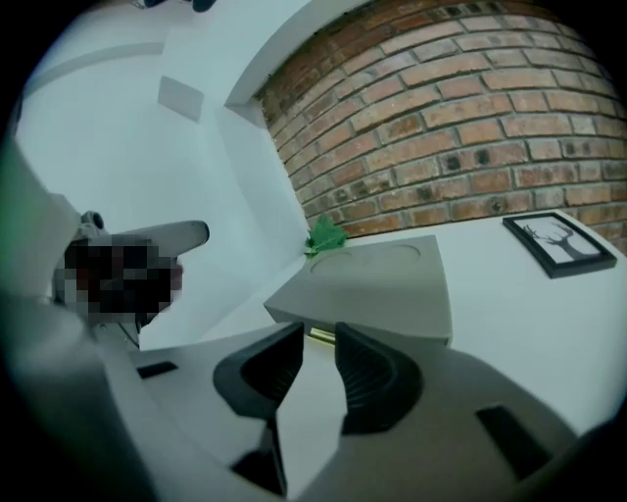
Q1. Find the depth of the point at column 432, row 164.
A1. Looks like 27.7 centimeters.

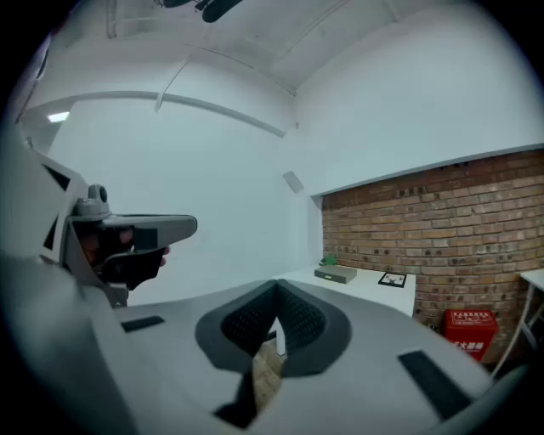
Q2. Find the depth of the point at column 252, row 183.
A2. Looks like 107.5 centimeters.

